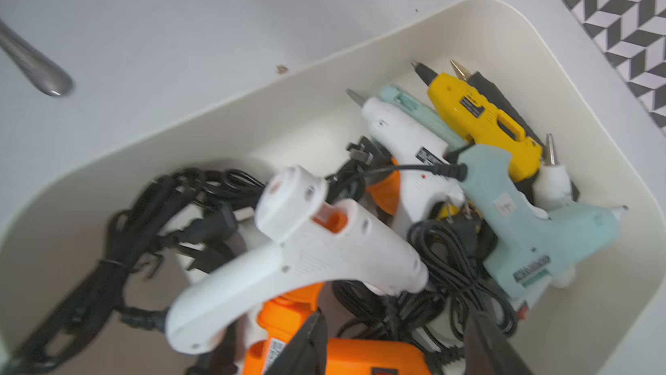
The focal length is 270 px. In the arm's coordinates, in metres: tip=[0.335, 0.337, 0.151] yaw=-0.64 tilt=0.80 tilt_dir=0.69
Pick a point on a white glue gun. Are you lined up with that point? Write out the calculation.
White glue gun: pixel (307, 251)
Going straight down, the gripper lands at: (335, 286)
Gap right in the image ≈ -0.024 m
Gap up in the image ≈ 0.021 m
Image right, in the arm's axes = (cos(yaw), sin(yaw)) = (cos(-0.64), sin(-0.64)) = (0.802, -0.597)
Image up, in the arm's axes = (-sin(yaw), cos(yaw)) = (0.597, 0.802)
Move = gap right · image right + gap up · image up = -0.024 · (0.802, -0.597) + 0.021 · (0.597, 0.802) = (-0.007, 0.031) m
New position = tip + move = (0.335, 0.337) + (-0.007, 0.031) = (0.328, 0.368) m
Length of the move = √((-0.007)² + 0.031²) = 0.032 m
Lined up (within 0.02 m)? 0.032 ≥ 0.02, so no
